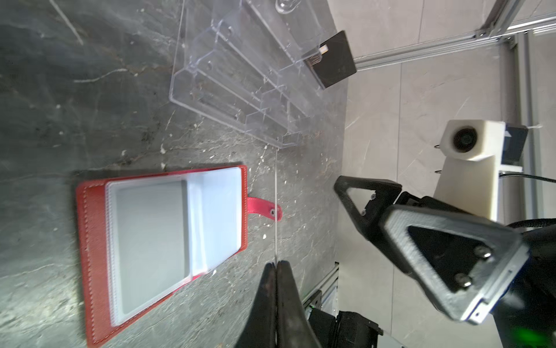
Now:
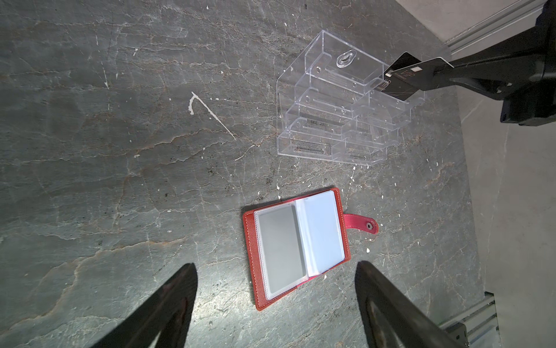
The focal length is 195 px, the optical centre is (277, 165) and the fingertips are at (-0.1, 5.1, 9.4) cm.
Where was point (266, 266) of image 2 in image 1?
[119, 274]
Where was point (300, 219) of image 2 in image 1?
[191, 201]
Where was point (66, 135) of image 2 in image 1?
out of view
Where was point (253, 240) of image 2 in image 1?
[96, 233]
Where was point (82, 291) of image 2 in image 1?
out of view
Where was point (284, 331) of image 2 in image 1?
out of view
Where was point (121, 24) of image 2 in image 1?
out of view
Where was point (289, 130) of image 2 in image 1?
[195, 67]
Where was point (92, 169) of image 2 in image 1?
out of view
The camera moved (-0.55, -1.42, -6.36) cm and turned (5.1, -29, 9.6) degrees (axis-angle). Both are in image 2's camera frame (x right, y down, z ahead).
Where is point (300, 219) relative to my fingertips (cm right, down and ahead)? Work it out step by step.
In image 1: (191, 201)
Lens distortion: small
Without the rotation = (191, 201) rotated by (-5.1, 29, -9.6) degrees = (302, 221)
Shift in x = 302 - 300 = 2 px, too small to triangulate
Estimated depth ≈ 26.0 cm
Right of the camera ≈ 3.0 cm
Down from the camera ≈ 6.9 cm
From the fingertips = (right, down, depth) - fingertips = (3.0, 6.9, 26.0) - (-0.1, 5.1, 9.4) = (3.1, 1.8, 16.6) cm
Is that point where the fingertips would close? no
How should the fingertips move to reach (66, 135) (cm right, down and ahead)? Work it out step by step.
In image 1: out of view, so can't triangulate
Estimated depth ≈ 16.7 cm
Right of the camera ≈ -18.2 cm
Down from the camera ≈ -2.3 cm
From the fingertips = (right, down, depth) - fingertips = (-18.2, -2.3, 16.7) - (-0.1, 5.1, 9.4) = (-18.1, -7.4, 7.3) cm
Is that point where the fingertips would close? no
